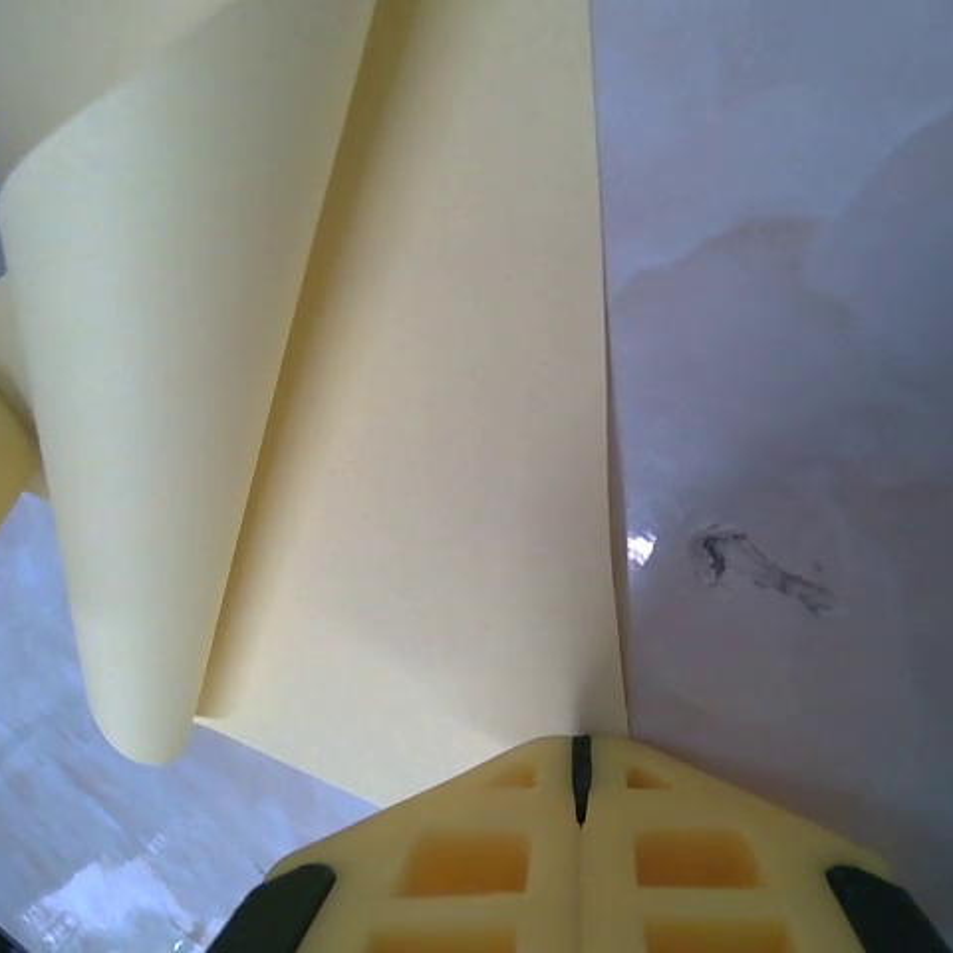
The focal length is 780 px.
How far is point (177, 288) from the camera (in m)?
0.07
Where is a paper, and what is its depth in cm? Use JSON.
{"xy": [417, 620], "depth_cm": 10.1}
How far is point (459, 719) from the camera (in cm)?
10.4
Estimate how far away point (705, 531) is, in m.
0.07
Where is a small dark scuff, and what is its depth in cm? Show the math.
Location: (723, 554)
Edges: (690, 547), (824, 586)
Size in the image = sqrt((824 - 690)**2 + (586 - 547)**2) = 140 px
Actual size ~ 1.3 cm
Distance = focal length * actual size / size in the image = 780 * 1.3 / 140 = 7.2 cm
